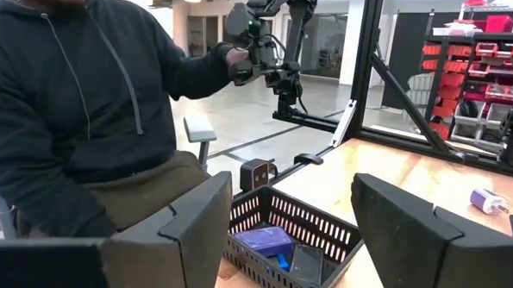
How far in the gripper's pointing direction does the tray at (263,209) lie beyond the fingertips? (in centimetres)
23.1
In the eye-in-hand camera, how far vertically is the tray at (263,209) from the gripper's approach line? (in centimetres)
17.7 down
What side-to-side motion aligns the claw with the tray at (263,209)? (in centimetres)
1.0 left
